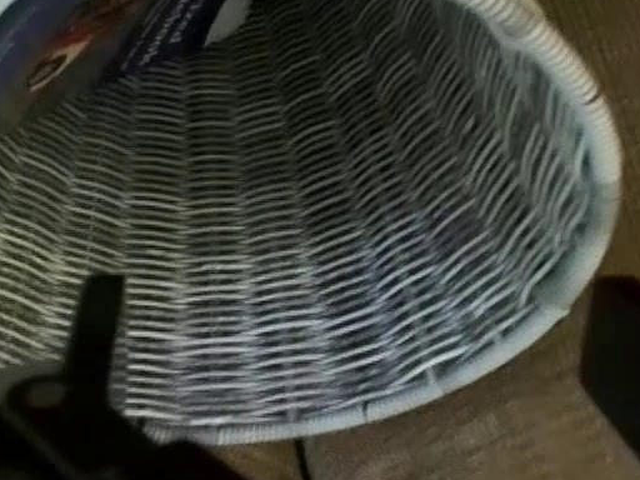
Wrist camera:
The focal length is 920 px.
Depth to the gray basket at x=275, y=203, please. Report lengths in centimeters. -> 47.2 cm
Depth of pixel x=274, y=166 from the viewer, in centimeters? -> 48.4 cm
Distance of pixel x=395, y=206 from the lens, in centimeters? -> 43.6 cm
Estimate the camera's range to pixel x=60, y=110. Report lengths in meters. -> 0.475 m
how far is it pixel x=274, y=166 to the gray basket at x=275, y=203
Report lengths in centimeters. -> 2.3 cm
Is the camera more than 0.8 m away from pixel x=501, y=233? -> No
